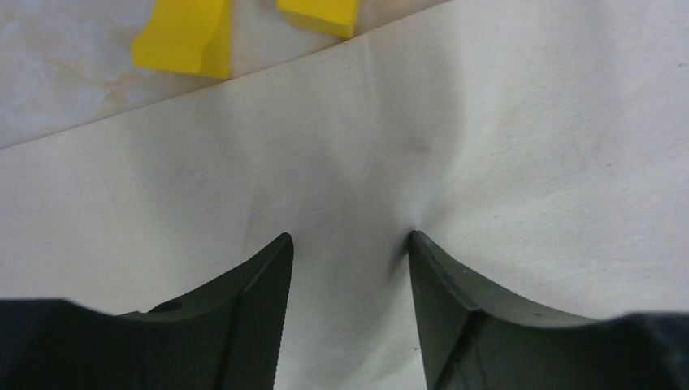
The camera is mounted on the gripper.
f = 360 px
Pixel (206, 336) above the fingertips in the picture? No.
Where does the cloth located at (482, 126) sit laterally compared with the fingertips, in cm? 5.5 cm to the right or so.
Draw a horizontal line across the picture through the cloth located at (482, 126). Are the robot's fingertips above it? No.
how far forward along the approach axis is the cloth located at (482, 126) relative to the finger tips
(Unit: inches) Approx. 1.2 in.
